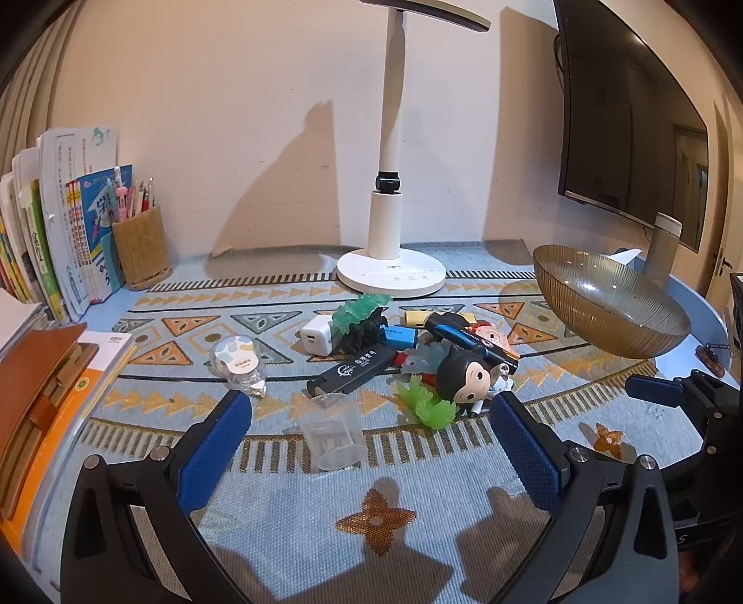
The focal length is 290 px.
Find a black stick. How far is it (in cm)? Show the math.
Location: (353, 372)
Edges: (346, 361), (359, 386)
Size in pixels = √((359 - 346)² + (386 - 361)²) = 28 px
Actual size ≈ 2.3 cm
Distance from the camera = focal length × actual size / size in pixels = 290 × 2.3 / 28 = 23.8 cm
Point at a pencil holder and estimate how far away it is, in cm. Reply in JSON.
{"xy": [142, 251], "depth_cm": 34.0}
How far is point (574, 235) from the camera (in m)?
0.530
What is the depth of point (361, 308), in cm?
24.1
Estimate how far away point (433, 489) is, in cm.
14.7
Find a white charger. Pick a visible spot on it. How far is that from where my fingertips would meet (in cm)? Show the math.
Where the fingertips would meet: at (367, 384), depth ≈ 13.1 cm
White charger: at (318, 336), depth ≈ 24.2 cm
Forward = object depth - fingertip depth = 24.2 - 13.1 = 11.1 cm
Right of the fingertips ≈ -4.2 cm
Down from the fingertips ≈ -1.3 cm
Straight-line distance = √(forward² + right² + down²) = √(11.1² + (-4.2)² + (-1.3)²) = 11.9 cm
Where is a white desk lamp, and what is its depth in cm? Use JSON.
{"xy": [393, 265], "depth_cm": 40.8}
